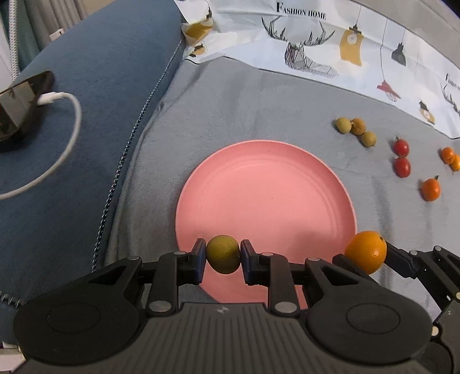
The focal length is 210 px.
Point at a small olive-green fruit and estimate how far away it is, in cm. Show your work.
Position in the image: (222, 253)
Edge pixels: (223, 234), (223, 274)
Size in pixels = 274 - 234 = 40 px
Physical size ~ 2.5 cm
Distance from the camera = focal length * physical size / size in pixels = 210 * 2.5 / 40 = 13.1 cm
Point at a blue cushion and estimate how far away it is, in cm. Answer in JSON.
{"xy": [100, 86], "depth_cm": 17.7}
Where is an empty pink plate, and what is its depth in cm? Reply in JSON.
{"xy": [267, 187], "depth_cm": 24.8}
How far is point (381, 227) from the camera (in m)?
0.232
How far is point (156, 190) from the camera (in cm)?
23.3
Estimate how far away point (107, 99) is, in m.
0.186
